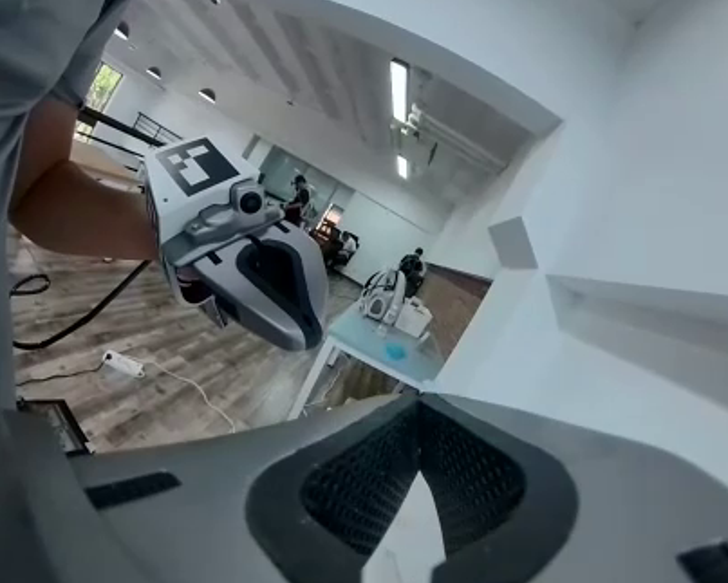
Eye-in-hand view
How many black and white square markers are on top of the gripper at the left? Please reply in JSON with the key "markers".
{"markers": 1}

For this image, determine the depth of point 351,179. Give it in meters. A rough figure will do.
5.0 m

Please verify whether the lens is less than 1 m from the wooden floor at pixel 179,399. (yes/no)
no

Order point 196,78 and point 499,459 by distance to the camera: which is closest?
point 499,459

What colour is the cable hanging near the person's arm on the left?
The cable is black.

Is the camera more than 0.9 m away from point 250,403? (yes/no)
yes

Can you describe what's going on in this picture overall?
This is a tilted, wide-angle view of a bright indoor room, with a gripper's jaws filling the bottom of the frame. On the left, a person's arm reaches into a second grey and white gripper that carries a black and white square marker. Behind it are a table with some equipment on it and a few people further back in the room.

